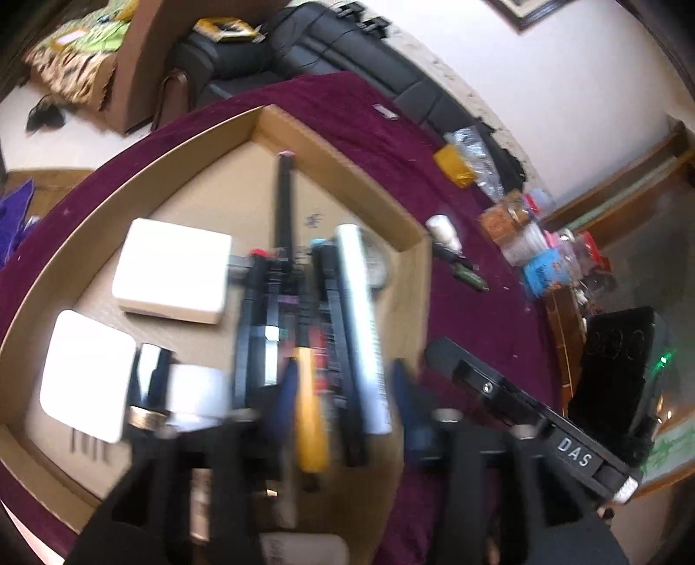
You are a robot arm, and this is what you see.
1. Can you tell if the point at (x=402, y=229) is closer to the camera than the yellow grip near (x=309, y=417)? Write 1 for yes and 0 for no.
0
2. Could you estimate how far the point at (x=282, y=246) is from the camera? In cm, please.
roughly 17.4 cm
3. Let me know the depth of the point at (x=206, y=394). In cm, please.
roughly 9.9 cm
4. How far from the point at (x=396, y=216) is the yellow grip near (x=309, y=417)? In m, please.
roughly 0.195 m
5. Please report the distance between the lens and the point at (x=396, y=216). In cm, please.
roughly 24.8 cm
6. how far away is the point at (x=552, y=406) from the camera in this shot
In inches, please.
roughly 18.1 in
